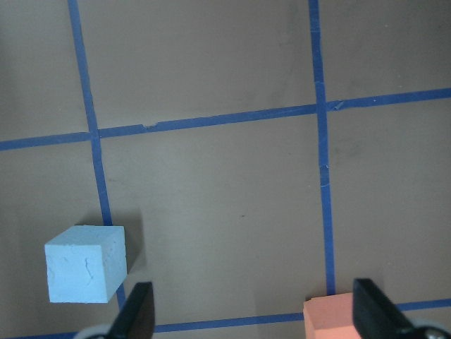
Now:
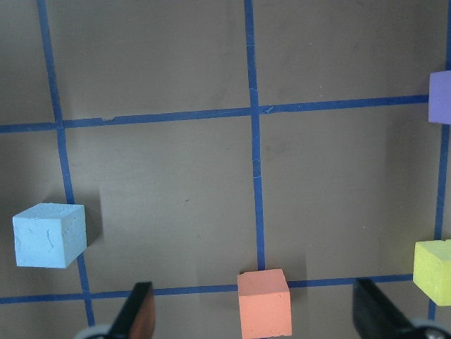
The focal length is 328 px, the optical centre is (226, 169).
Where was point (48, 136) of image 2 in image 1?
[81, 148]
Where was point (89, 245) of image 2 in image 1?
[129, 272]
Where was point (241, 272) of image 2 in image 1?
[307, 299]
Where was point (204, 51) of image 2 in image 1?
[260, 40]
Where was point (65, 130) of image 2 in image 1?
[100, 140]
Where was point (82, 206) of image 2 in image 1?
[121, 228]
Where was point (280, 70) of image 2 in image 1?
[351, 59]
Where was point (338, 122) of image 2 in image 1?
[421, 117]
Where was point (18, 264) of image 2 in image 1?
[52, 300]
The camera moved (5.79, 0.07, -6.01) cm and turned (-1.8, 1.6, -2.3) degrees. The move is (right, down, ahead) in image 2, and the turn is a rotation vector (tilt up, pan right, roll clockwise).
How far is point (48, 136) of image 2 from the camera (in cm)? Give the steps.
In image 1: (81, 148)
Lens distortion: small
With the camera's turn undone = (81, 148) rotated by (1.8, -1.6, 2.3) degrees = (71, 131)
Shift in x = 71 − 48 = 23 px
Pixels from centre = 71 − 226 = -155 px
Depth = (focal length × move right − pixels from centre × move ahead) / shift = (328 × 5.79 − (-155) × (-6.01)) / 23 = (1899.12 − 931.55) / 23 = 967.57 / 23 = 42.1 cm
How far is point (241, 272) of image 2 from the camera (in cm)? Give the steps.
In image 1: (307, 299)
Lens distortion: small
With the camera's turn undone = (307, 299) rotated by (1.8, -1.6, 2.3) degrees = (291, 289)
Shift in x = 291 − 241 = 50 px
Pixels from centre = 291 − 226 = 65 px
Depth = (focal length × move right − pixels from centre × move ahead) / shift = (328 × 5.79 − 65 × (-6.01)) / 50 = (1899.12 − (-390.65)) / 50 = 2289.77 / 50 = 45.8 cm
